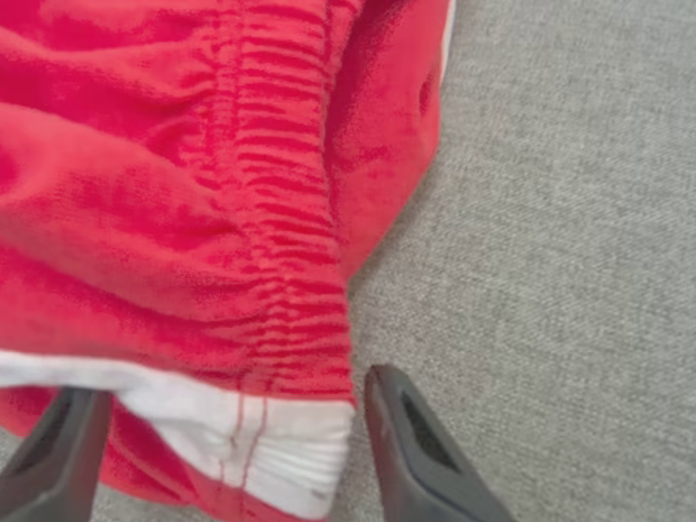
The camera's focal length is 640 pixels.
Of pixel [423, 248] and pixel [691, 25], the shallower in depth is pixel [423, 248].
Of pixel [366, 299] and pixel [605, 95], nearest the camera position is pixel [366, 299].
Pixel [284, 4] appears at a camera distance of 12.1 centimetres.
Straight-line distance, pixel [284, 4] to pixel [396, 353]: 6.8 centimetres.
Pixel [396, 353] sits 13.2 centimetres from the camera.
